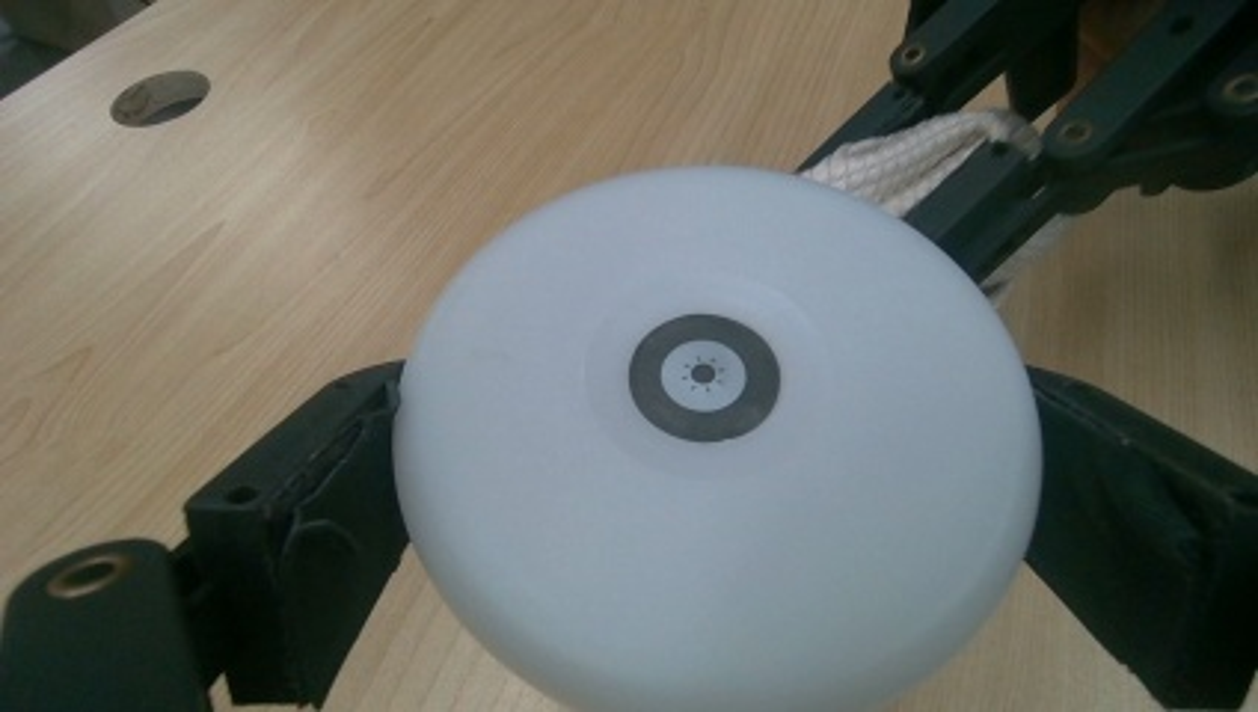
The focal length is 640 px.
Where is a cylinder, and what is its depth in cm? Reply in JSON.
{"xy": [713, 431], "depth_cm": 7.3}
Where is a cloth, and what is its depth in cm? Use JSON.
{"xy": [918, 146], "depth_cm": 12.5}
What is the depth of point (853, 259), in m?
0.083
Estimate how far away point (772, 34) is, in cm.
33.9
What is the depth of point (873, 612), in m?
0.063
